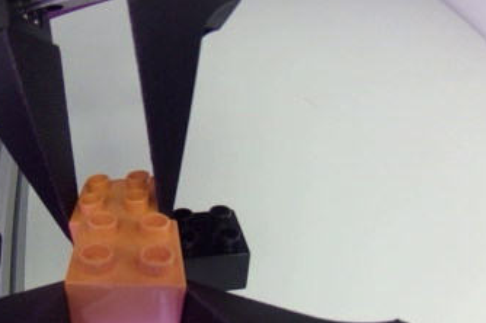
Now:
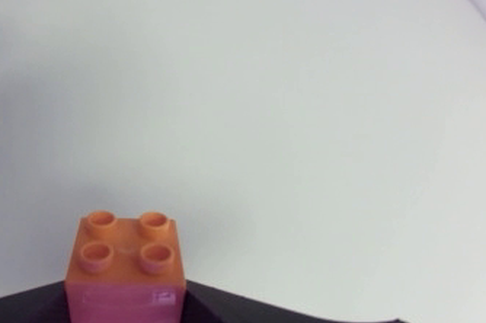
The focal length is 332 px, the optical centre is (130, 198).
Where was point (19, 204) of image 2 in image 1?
out of view
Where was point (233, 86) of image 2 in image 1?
[374, 261]
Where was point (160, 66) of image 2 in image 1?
[326, 238]
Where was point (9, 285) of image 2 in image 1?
out of view
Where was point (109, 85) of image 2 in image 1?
[288, 251]
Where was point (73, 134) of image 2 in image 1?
[259, 289]
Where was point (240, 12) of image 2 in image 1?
[385, 187]
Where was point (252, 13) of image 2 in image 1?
[393, 188]
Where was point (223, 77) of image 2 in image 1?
[368, 253]
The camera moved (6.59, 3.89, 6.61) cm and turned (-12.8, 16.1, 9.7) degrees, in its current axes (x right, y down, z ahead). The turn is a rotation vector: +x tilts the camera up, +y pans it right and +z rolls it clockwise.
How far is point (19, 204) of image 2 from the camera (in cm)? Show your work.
Match in image 1: out of view, so can't triangulate
Estimated depth ≈ 17.6 cm
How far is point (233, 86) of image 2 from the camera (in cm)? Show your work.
Match in image 1: (374, 261)
Lens distortion: too large to triangulate
Estimated depth ≈ 19.1 cm
